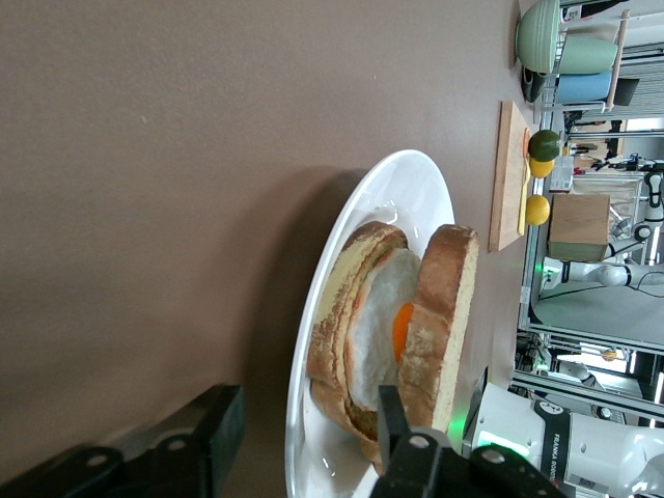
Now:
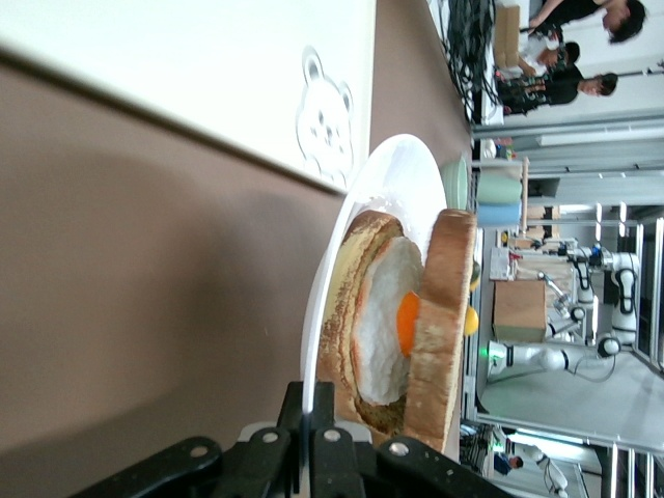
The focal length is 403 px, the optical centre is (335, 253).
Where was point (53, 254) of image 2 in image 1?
out of view
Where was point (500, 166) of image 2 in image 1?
[591, 28]
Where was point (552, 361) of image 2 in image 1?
[613, 276]
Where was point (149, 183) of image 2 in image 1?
out of view
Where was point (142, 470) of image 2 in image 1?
on the gripper
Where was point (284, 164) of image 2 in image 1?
out of view
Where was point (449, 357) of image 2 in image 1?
moved
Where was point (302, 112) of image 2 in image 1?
out of view
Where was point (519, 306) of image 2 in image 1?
[578, 222]
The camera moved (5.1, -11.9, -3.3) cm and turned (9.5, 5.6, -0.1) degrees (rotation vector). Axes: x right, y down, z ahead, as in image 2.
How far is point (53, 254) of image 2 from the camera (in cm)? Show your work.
Match in image 1: out of view, so can't triangulate
Estimated depth ≈ 15.4 cm
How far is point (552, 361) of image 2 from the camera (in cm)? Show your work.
Match in image 1: (613, 276)
Lens distortion: small
With the camera's turn undone = (613, 276) rotated by (-9.5, -5.6, 0.1) degrees = (564, 341)
Parallax in y = 341 - 361 = -20 px
Pixels from centre = 341 - 253 = 88 px
Depth = (focal length · move down - pixels from centre · move ahead) / parallax = (403 · (-11.9) - 88 · (-3.3)) / (-20) = (-4795.7 - (-290.4)) / (-20) = -4505.3 / (-20) = 225.3 cm
